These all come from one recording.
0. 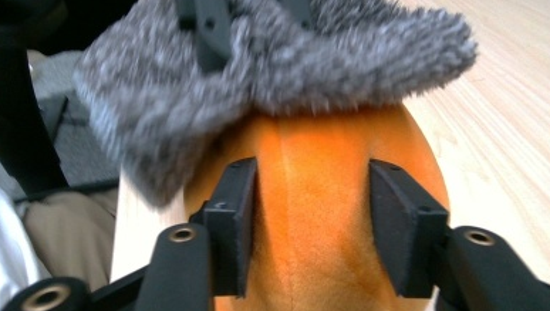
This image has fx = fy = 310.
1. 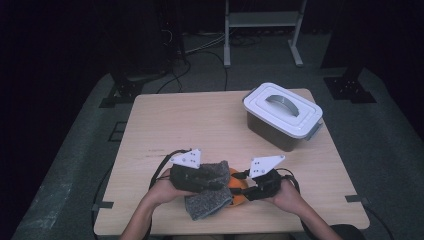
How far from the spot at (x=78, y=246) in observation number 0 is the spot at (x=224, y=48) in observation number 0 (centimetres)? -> 26.2
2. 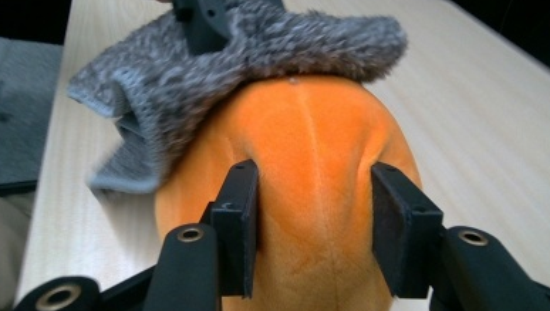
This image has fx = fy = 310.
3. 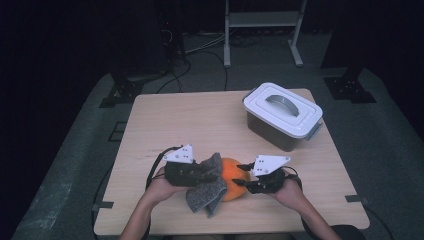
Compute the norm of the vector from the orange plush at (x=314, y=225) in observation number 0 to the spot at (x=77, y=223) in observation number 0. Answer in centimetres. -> 26.8
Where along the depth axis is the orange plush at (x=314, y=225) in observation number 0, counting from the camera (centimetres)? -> 9.4
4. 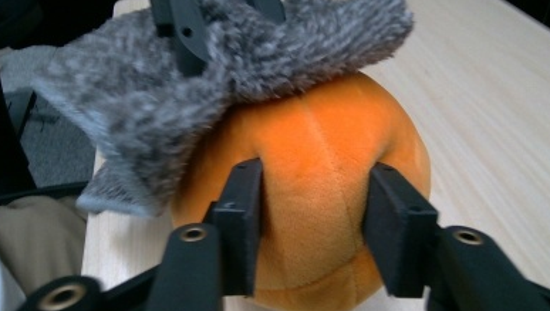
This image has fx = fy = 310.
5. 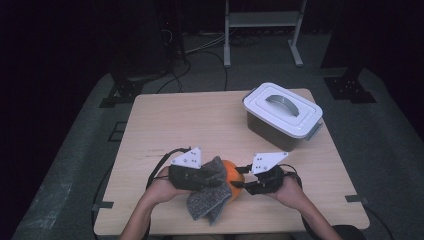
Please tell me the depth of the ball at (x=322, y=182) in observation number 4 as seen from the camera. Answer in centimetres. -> 8.4
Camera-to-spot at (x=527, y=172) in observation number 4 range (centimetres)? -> 26.3
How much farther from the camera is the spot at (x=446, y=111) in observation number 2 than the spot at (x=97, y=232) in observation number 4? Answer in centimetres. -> 12.3
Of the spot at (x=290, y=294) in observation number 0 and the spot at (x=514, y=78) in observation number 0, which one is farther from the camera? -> spot at (x=514, y=78) in observation number 0
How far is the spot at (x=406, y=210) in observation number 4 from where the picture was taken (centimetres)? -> 6.8
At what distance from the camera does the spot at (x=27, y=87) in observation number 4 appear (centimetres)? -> 128.1
